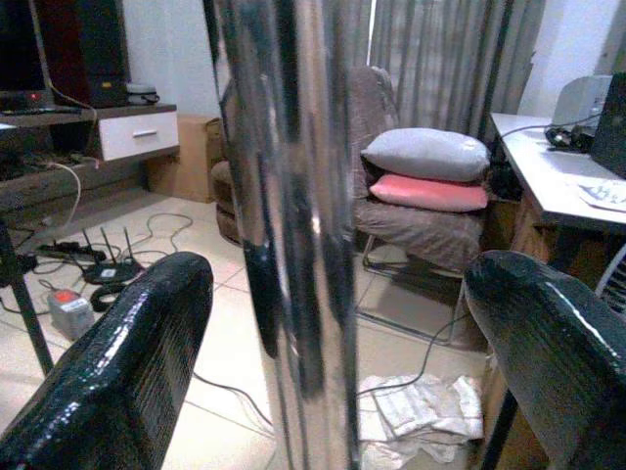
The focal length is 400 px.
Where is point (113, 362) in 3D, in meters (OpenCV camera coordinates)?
(-0.031, 0.020, 0.061)

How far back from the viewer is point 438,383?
3.533 feet

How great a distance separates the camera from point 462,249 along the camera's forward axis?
1.19 metres

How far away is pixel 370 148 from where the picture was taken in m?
1.36

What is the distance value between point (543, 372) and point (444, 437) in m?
0.97

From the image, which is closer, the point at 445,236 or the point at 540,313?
the point at 540,313

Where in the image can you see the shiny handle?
(292,197)

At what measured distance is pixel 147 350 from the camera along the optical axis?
0.218ft

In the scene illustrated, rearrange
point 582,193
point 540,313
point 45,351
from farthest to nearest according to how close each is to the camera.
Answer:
point 45,351, point 582,193, point 540,313

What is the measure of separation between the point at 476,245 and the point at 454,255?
0.07 meters

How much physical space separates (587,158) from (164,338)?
3.482ft

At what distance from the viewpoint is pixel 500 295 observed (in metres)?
0.08

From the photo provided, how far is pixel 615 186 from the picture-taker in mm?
663

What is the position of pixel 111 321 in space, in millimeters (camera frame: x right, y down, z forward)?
(-34, 15, 67)

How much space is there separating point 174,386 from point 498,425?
0.78 m

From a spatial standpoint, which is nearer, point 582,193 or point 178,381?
point 178,381

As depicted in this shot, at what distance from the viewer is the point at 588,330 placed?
0.06m

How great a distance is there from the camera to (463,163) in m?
1.22
